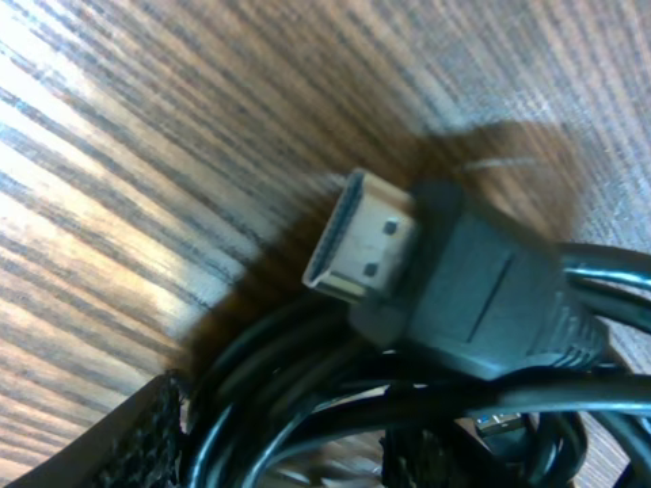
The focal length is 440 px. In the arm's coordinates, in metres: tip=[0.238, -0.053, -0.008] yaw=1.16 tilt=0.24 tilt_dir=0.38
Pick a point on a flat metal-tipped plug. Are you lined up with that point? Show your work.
Flat metal-tipped plug: at (396, 258)
Going straight down, the gripper lands at: (283, 400)
Error right in the picture ≈ 0.014 m
Error up in the picture ≈ 0.046 m
Picture right, in the arm's axes = (cos(yaw), sin(yaw)) = (cos(1.16), sin(1.16)) = (0.399, 0.917)
Picture up, in the arm's axes = (-sin(yaw), cos(yaw)) = (-0.917, 0.399)
Move = error right × picture right + error up × picture up = 0.014 × (0.399, 0.917) + 0.046 × (-0.917, 0.399) = (-0.037, 0.031) m
New position = tip + move = (0.238, -0.053) + (-0.037, 0.031) = (0.201, -0.022) m
Distance to move = √((-0.037)² + 0.031²) = 0.048 m
Lined up (within 0.02 m)? 0.048 ≥ 0.02, so no
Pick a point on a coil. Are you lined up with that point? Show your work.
Coil: at (423, 393)
Going straight down, the gripper lands at: (283, 400)
Error right in the picture ≈ 0.022 m
Error up in the picture ≈ 0.018 m
Picture right, in the arm's axes = (cos(yaw), sin(yaw)) = (cos(1.16), sin(1.16)) = (0.399, 0.917)
Picture up, in the arm's axes = (-sin(yaw), cos(yaw)) = (-0.917, 0.399)
Move = error right × picture right + error up × picture up = 0.022 × (0.399, 0.917) + 0.018 × (-0.917, 0.399) = (-0.008, 0.027) m
New position = tip + move = (0.238, -0.053) + (-0.008, 0.027) = (0.230, -0.026) m
Distance to move = √((-0.008)² + 0.027²) = 0.028 m
Lined up (within 0.02 m)? 0.028 ≥ 0.02, so no
